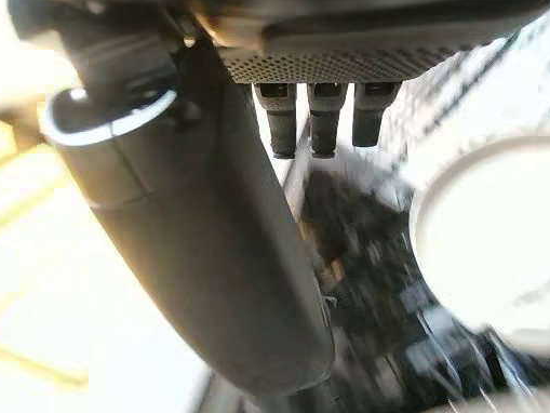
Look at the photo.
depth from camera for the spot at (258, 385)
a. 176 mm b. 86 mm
b
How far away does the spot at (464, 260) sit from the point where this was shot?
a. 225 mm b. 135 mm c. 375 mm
c
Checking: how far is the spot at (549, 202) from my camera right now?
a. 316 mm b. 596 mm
a
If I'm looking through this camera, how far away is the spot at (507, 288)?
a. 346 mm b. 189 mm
a
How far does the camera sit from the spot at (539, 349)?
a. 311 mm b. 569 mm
a
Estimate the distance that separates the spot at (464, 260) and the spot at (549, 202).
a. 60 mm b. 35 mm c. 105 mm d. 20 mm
c
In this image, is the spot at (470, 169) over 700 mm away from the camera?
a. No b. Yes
a
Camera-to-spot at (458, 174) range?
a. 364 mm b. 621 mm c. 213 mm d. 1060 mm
a
